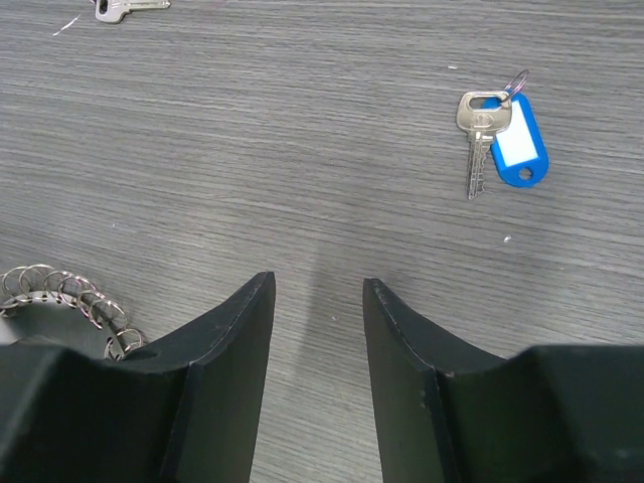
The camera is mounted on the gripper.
Input: If this photo were rotated 180 degrees, would the plain silver key seen at (481, 125) end up left of centre?
Output: yes
Input: Which side edge, left or right, would the blue key seen at (519, 153) leave the frame through if it took the shortest horizontal path out?
Output: right
